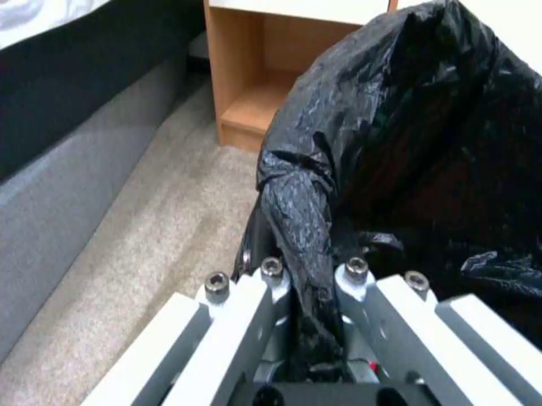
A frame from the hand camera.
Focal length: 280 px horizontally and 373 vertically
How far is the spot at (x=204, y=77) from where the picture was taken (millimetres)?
The spot at (x=204, y=77) sits about 1036 millimetres away.

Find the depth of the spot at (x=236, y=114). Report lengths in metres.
The spot at (x=236, y=114) sits about 0.740 metres away.

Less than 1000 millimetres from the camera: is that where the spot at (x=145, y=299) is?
yes

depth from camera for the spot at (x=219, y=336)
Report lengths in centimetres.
Roughly 7.3 centimetres from the viewpoint.

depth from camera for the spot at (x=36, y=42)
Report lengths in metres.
About 0.378 metres from the camera.

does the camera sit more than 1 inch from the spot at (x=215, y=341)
yes

